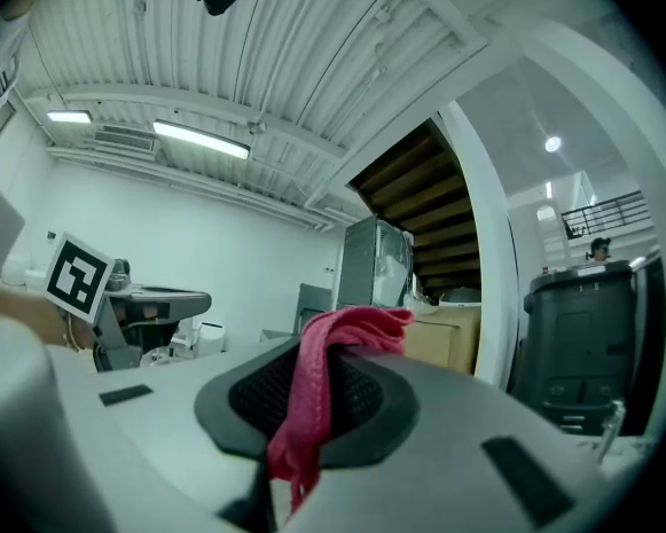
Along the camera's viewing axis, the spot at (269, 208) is 2.64 m out.
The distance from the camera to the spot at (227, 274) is 2.40 m.
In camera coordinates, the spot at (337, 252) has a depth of 3.56 m.
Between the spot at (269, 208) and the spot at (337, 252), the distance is 1.61 m.
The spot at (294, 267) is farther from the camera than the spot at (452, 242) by 0.94 m.
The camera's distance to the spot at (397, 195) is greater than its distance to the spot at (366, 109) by 0.73 m.
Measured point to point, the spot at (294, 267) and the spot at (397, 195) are 2.02 m apart.
